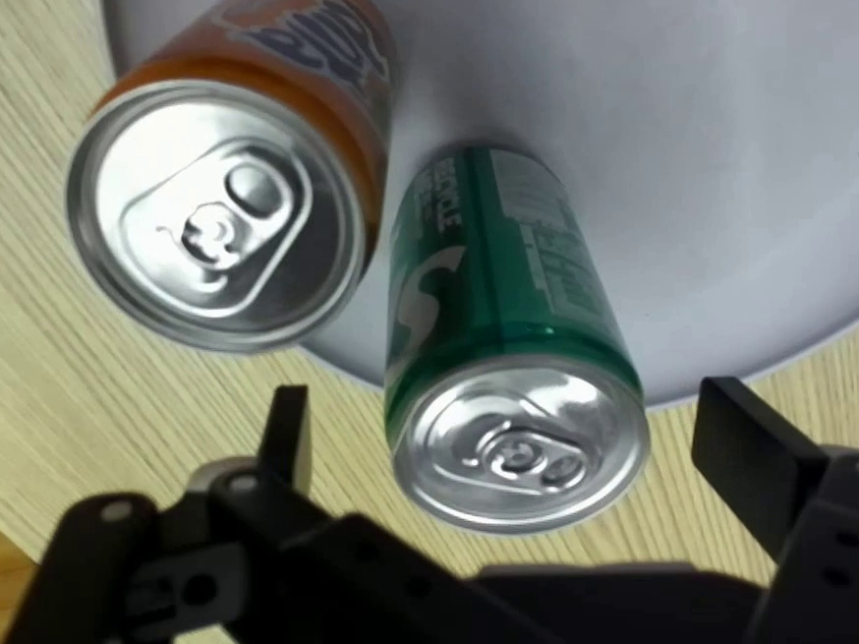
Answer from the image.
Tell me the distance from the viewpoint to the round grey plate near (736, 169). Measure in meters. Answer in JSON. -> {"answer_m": 0.220}
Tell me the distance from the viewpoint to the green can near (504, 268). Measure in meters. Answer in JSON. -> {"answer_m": 0.159}
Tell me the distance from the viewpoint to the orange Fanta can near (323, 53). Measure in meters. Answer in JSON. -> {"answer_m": 0.137}
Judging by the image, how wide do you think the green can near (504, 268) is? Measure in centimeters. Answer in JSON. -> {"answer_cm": 5.1}
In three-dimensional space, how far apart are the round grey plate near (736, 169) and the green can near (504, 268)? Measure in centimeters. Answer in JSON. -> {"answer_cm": 10.9}
